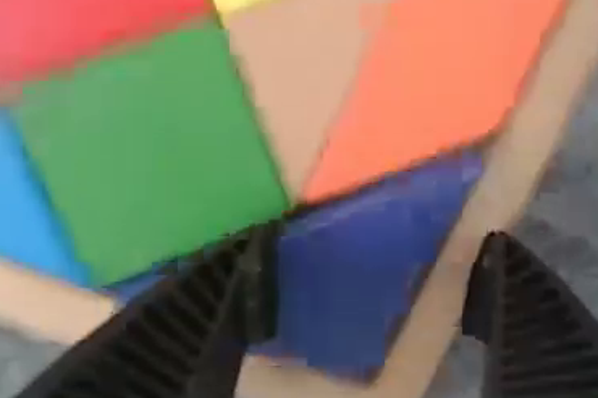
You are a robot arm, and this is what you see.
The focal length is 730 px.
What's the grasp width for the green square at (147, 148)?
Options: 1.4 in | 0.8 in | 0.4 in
1.4 in
